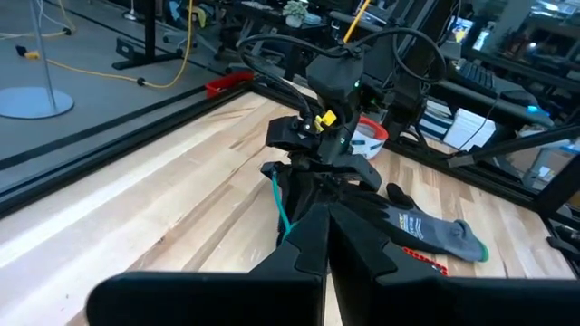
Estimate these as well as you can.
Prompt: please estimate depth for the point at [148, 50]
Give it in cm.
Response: Approx. 275.0 centimeters.

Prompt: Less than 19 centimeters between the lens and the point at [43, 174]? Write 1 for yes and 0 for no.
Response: 0

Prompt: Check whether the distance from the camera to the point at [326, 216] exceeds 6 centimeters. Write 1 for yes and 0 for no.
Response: 1

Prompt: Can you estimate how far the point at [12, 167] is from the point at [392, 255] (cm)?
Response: Approx. 186.1 centimeters.

